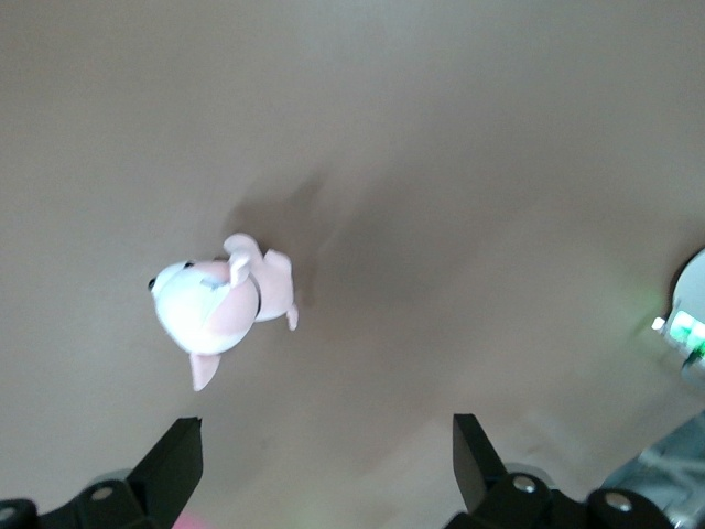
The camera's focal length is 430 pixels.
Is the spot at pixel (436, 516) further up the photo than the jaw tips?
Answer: No.
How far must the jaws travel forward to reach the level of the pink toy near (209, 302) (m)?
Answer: 0.271 m.
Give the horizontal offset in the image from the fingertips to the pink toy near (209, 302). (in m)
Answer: 0.134 m left.
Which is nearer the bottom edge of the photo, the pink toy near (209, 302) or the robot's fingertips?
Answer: The robot's fingertips.
